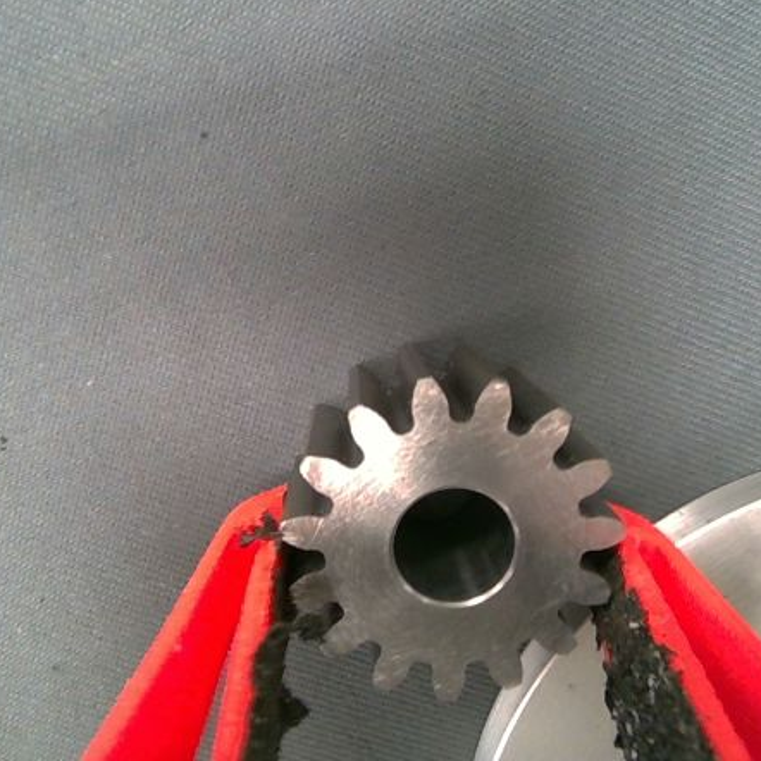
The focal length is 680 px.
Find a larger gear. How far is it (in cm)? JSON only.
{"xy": [455, 532], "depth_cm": 8.7}
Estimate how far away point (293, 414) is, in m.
0.106
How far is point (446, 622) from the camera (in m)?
0.077
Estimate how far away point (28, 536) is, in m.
0.108
